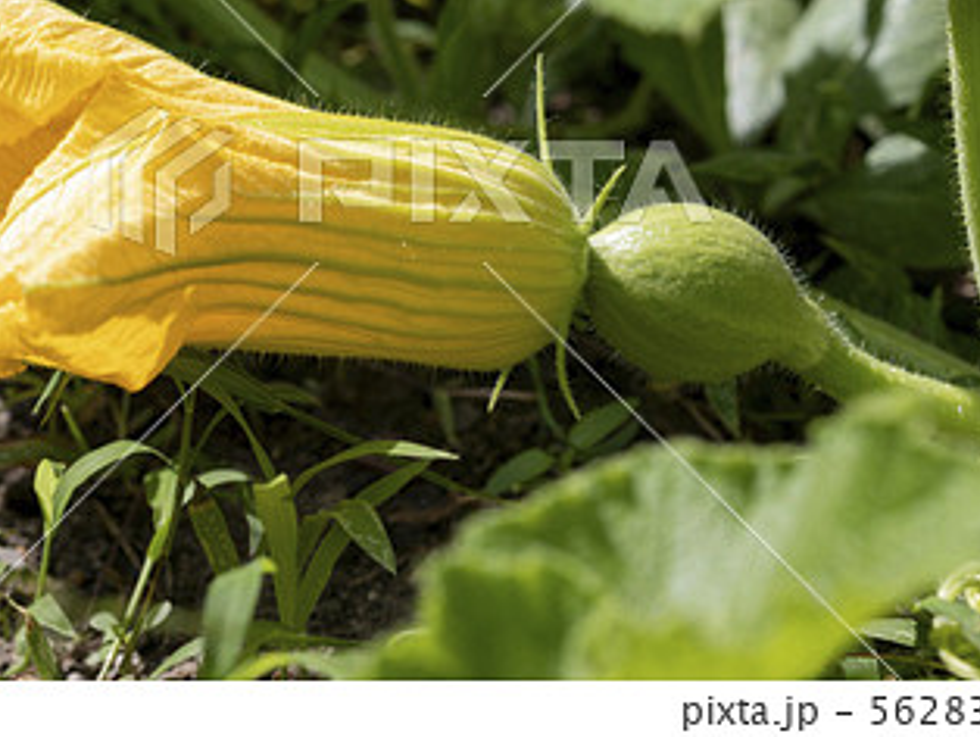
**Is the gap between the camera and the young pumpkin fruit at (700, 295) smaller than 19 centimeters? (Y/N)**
N

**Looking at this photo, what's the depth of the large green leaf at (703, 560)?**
34.8 centimeters

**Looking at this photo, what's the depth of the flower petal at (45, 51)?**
42.4 centimeters

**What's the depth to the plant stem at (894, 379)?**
45.6 centimeters

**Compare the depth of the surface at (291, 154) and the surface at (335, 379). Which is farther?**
the surface at (335, 379)

